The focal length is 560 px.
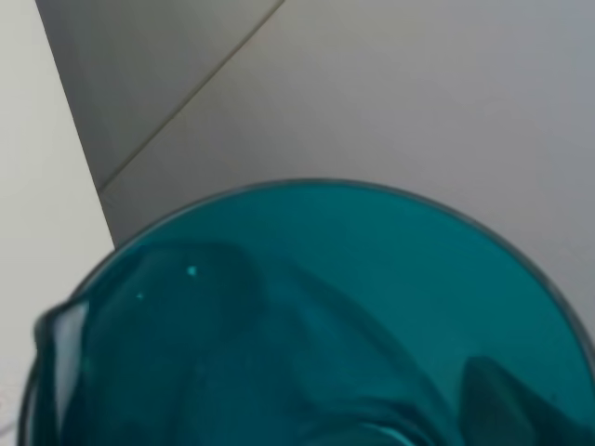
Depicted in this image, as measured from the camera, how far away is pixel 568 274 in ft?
1.01

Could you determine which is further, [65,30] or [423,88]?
[65,30]

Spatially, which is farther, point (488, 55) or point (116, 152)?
point (116, 152)

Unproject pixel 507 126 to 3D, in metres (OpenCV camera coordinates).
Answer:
(0.113, -0.053, 0.311)

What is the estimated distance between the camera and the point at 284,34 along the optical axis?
36.8 centimetres

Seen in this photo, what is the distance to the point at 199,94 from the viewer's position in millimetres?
409

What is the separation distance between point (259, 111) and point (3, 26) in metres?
0.16

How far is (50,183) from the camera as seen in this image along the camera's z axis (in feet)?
0.91

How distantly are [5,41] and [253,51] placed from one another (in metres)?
0.15

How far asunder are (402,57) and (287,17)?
0.08 meters

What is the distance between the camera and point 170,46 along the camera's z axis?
412 millimetres

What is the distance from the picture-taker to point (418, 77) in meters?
0.33

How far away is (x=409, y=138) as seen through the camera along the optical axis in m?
0.34

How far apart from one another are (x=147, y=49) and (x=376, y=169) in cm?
20.0

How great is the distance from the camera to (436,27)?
0.32 metres

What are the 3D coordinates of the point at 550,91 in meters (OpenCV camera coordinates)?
(0.131, -0.069, 0.298)
